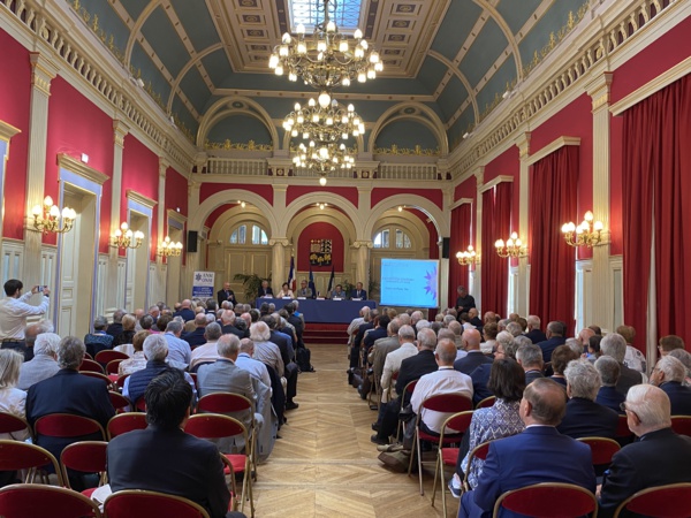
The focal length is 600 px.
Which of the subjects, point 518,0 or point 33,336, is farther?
point 518,0

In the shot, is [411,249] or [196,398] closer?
[196,398]

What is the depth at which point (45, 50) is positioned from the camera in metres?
7.90

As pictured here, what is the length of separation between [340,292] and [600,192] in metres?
9.17

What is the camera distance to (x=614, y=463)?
2.60m

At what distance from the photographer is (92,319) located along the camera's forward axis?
33.2 ft

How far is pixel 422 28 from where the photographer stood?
1388cm

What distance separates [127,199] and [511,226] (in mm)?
7743

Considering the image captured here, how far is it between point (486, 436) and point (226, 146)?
16.0 metres

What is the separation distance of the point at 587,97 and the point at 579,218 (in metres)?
1.81

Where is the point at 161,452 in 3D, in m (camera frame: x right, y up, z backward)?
(-0.73, -0.77, -2.37)

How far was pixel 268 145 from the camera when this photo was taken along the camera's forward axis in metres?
18.1

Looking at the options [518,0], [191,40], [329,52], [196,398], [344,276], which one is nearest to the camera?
[196,398]

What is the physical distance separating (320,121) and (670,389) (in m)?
8.03

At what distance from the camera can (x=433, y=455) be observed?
228 inches

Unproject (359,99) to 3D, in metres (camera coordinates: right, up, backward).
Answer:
(0.42, 4.71, -17.56)

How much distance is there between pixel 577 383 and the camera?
11.1 ft

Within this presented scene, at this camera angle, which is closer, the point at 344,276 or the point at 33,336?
the point at 33,336

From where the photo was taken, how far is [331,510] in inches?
168

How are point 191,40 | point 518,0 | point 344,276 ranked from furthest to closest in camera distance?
point 344,276, point 191,40, point 518,0

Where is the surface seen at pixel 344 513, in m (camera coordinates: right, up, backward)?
(0.00, -1.81, -4.21)

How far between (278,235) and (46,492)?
15.5 m

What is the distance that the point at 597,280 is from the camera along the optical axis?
825cm
